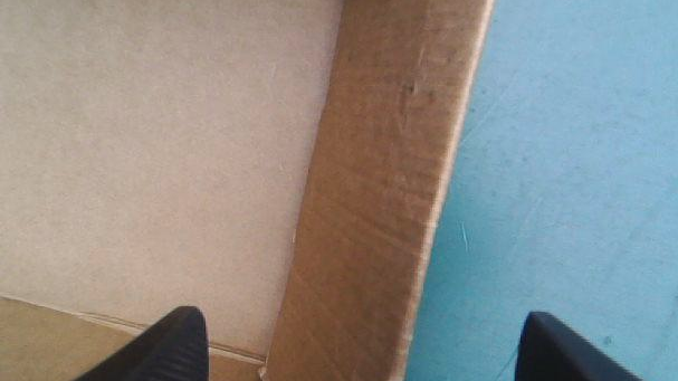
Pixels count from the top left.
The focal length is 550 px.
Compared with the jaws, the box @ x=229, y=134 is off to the left.
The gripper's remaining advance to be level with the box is 13.9 centimetres.
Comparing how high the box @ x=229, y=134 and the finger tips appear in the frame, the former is higher.
